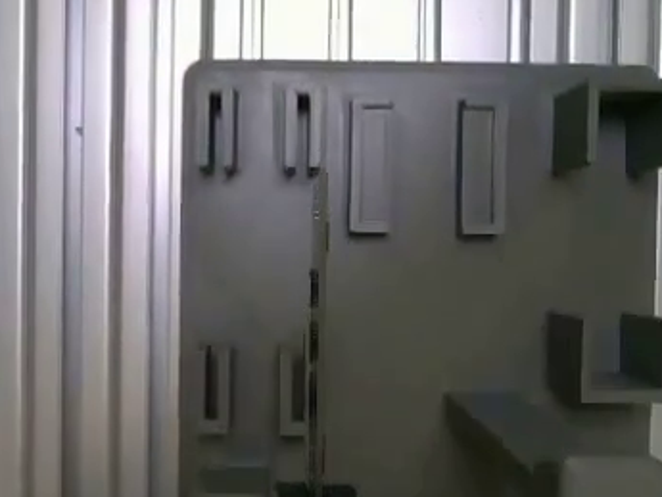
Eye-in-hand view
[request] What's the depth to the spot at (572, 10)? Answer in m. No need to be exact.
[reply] Approx. 0.35 m.
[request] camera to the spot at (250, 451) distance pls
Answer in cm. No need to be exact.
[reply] Approx. 33 cm.
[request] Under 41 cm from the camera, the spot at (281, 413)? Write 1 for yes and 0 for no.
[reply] 1
